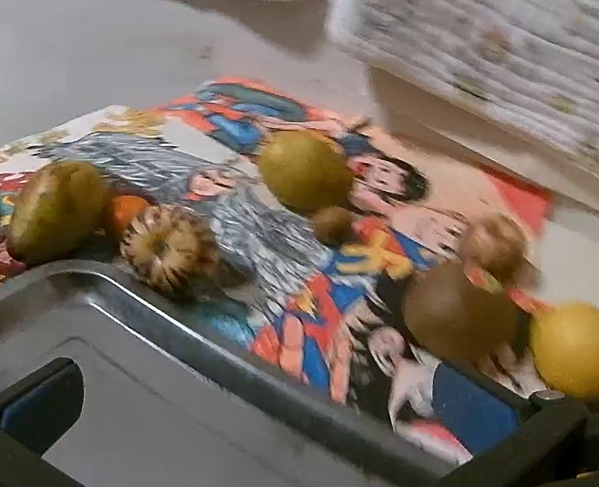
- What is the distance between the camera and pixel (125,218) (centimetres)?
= 31.4
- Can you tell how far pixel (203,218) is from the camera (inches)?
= 14.5
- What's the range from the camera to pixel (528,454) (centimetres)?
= 7.1
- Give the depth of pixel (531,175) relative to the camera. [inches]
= 18.6
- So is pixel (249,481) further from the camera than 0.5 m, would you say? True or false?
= false
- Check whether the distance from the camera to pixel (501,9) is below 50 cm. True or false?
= true
